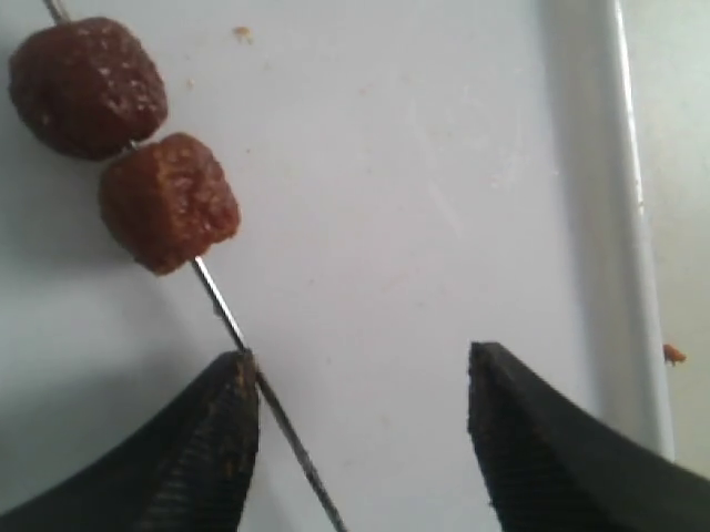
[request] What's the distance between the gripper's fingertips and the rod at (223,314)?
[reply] 3.8 centimetres
